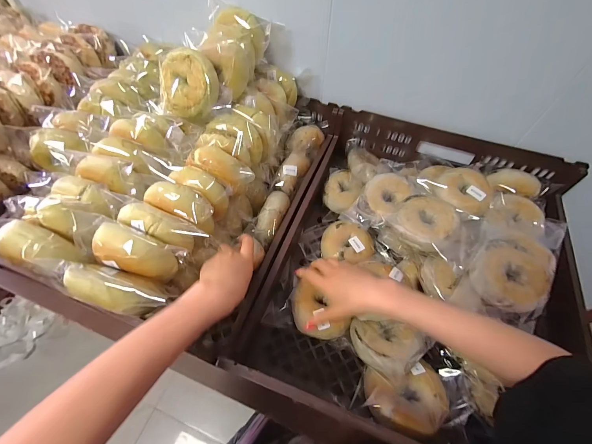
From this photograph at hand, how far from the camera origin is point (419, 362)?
16.25 inches

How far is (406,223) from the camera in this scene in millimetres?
458

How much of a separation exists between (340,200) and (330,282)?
0.761 feet

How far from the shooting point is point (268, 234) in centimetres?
48.6

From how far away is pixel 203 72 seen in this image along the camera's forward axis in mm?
431

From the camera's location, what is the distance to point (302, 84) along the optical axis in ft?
1.949

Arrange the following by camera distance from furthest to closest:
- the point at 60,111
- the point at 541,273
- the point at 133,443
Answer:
1. the point at 133,443
2. the point at 60,111
3. the point at 541,273

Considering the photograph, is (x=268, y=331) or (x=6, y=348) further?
(x=6, y=348)

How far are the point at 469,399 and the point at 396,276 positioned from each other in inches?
7.43

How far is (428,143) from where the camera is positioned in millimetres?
597

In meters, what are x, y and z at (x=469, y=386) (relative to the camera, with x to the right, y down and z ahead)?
(0.249, 0.235, 0.394)

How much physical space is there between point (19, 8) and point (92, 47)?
261 mm

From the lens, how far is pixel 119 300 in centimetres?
30.9

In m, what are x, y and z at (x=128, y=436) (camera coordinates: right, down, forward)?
(-0.652, 0.837, 1.068)

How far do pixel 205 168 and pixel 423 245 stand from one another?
0.368m

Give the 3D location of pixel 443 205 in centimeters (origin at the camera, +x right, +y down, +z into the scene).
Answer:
(25.5, -3.0, 46.7)

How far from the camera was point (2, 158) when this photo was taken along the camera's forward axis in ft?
1.764

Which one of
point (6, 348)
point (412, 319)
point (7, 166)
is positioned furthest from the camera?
point (6, 348)

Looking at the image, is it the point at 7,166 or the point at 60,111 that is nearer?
the point at 60,111

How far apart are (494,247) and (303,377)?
35.9 cm

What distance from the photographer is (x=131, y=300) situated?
1.034 feet

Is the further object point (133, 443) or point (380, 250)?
point (133, 443)

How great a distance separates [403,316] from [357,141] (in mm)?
435
